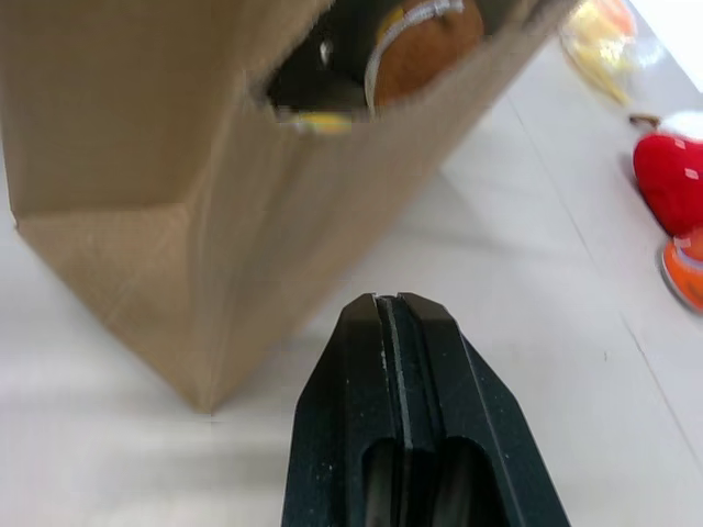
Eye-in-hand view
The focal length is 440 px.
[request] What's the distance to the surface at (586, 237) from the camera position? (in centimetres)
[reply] 29.8 centimetres
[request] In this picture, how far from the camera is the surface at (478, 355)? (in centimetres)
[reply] 7.2 centimetres
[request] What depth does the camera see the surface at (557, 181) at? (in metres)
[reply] 0.320 metres
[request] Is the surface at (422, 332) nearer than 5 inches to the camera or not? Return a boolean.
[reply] true
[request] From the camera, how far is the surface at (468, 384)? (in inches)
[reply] 2.5 inches
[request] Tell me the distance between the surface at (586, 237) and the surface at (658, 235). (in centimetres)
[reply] 9.1 centimetres
